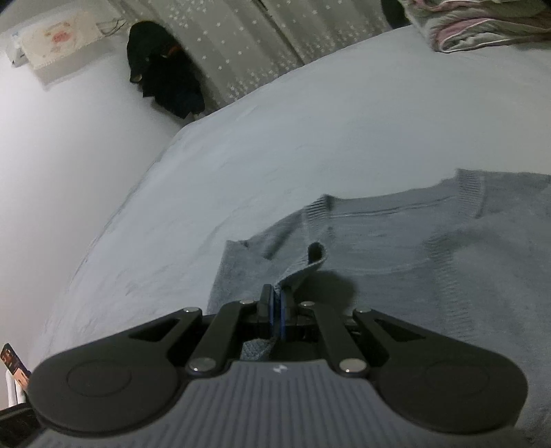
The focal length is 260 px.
**So how far away from us is the spot at pixel (x=202, y=194) in this picture? Roughly is fine. Tell me briefly.**
Depth: 51 centimetres.

**Compute the depth of the spot at pixel (x=89, y=217) in camera coordinates. Roughly is fine. Tell me briefly.**
Roughly 139 centimetres.

**If I'm looking through this camera, how far away is the spot at pixel (x=343, y=202)? Roughly is fine. Tell me briefly.**
Approximately 26 centimetres.

